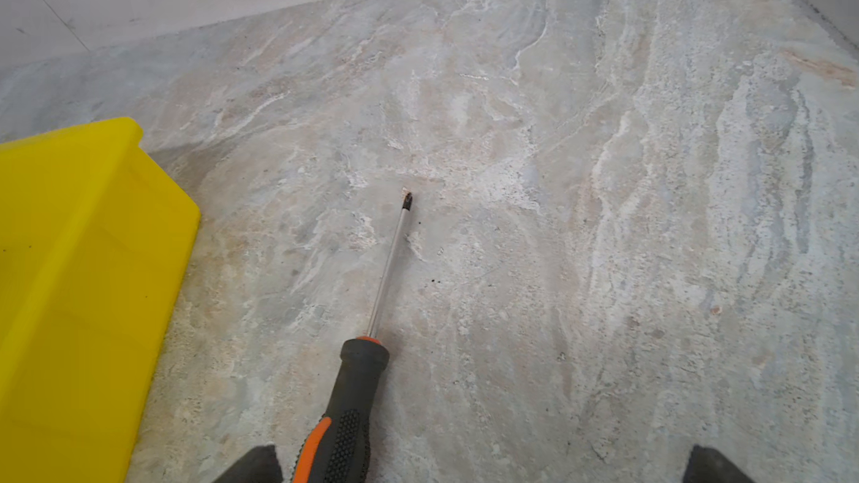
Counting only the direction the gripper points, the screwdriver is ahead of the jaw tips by 5.8 cm.
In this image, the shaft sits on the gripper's left.
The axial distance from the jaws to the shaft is 17.3 cm.
